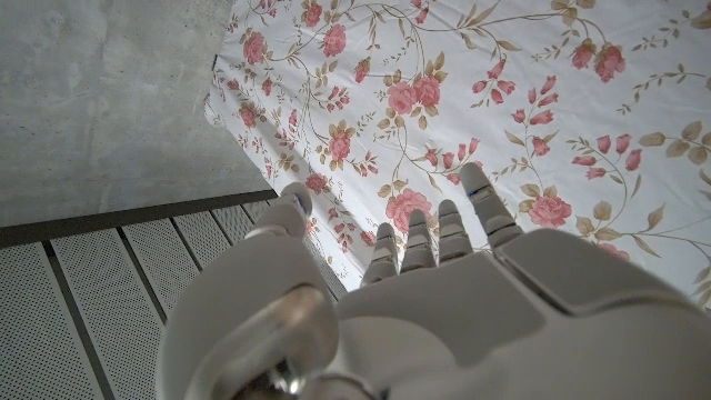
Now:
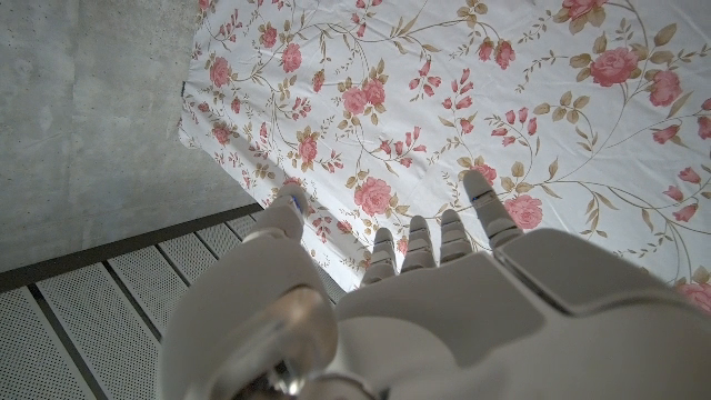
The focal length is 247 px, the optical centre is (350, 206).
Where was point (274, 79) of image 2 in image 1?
[312, 63]
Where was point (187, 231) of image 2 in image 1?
[202, 209]
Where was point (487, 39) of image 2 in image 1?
[587, 41]
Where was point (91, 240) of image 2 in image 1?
[108, 205]
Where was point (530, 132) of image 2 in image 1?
[629, 167]
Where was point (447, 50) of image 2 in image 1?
[529, 50]
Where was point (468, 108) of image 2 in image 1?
[546, 125]
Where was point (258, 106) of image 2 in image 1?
[290, 90]
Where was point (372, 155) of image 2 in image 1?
[414, 163]
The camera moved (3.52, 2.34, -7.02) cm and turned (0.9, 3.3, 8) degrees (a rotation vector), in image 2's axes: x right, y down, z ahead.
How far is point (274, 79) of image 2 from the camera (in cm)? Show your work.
In image 1: (312, 63)
Lens distortion: small, but non-square pixels can throw off triangulation
Depth ≈ 65.1 cm
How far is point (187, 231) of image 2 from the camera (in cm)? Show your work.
In image 1: (202, 209)
Lens distortion: small
With the camera's turn undone = (202, 209) rotated by (-0.9, -3.3, -8) degrees = (184, 235)
Parallax in y = 235 − 231 = 4 px, too small to triangulate
Depth ≈ 140.7 cm
